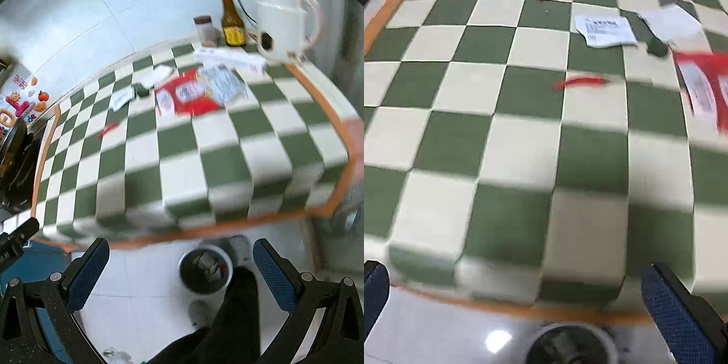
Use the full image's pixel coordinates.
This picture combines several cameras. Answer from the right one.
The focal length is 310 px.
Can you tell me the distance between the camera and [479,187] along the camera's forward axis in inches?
11.62

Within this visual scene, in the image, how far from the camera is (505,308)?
286 mm

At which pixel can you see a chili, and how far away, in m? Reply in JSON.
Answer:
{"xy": [581, 82], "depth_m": 0.353}

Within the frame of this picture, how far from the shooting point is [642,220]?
28.7 centimetres

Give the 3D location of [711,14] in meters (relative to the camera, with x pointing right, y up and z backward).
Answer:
(0.314, 0.300, -0.443)

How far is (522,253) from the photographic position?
0.890 ft

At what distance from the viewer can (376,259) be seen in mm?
272

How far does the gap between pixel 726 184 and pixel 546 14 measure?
338 mm

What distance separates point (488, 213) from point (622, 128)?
6.68 inches

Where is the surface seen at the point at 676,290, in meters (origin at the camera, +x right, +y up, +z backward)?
(0.045, -0.037, -0.094)

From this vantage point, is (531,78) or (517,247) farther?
(531,78)

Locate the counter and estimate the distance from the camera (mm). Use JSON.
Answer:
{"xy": [500, 154], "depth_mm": 310}

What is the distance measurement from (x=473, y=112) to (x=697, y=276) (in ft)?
0.965

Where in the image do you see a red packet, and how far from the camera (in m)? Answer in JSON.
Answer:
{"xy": [724, 97], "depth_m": 0.357}

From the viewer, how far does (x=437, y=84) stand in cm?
34.8

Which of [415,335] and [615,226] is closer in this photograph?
[615,226]

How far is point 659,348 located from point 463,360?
69.2cm

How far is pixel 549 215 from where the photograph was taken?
0.286 m

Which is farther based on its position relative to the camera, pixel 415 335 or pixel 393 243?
pixel 415 335

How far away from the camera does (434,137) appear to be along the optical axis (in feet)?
1.039
